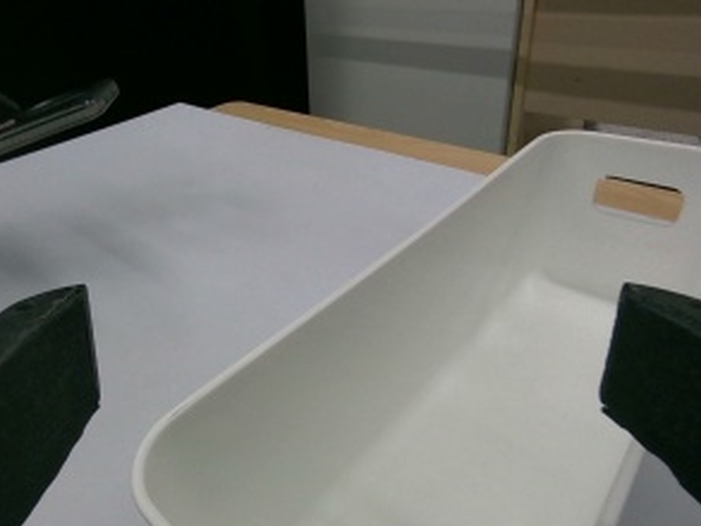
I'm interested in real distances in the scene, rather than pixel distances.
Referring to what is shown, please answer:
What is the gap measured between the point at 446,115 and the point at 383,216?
132.9 cm

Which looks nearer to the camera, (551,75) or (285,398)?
(285,398)

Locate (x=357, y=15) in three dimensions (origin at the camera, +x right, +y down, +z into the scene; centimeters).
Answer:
(2.0, -78.9, 166.7)

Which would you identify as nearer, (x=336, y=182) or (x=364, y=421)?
(x=364, y=421)

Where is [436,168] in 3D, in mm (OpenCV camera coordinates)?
(79, -88, 494)

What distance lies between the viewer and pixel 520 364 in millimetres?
273

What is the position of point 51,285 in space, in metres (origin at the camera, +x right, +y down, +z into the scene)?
(-0.215, 0.016, 0.353)

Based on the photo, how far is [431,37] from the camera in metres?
1.555

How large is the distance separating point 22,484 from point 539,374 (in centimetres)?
24.7

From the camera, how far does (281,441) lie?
175mm

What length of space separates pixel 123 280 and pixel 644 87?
136.0cm

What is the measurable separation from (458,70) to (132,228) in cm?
134.7

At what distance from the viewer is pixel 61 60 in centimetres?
108.4

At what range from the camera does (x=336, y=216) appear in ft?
1.380

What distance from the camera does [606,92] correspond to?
4.503 feet

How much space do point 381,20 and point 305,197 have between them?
4.494 ft

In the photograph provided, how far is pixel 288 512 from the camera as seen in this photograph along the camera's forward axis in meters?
0.192

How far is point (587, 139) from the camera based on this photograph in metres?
0.282

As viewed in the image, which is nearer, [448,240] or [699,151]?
[448,240]

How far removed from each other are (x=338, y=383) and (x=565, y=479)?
10.4 centimetres

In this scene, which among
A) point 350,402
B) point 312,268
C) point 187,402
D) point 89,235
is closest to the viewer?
point 187,402

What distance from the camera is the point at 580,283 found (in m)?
0.318

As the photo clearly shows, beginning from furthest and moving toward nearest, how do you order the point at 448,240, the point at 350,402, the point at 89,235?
the point at 89,235, the point at 448,240, the point at 350,402
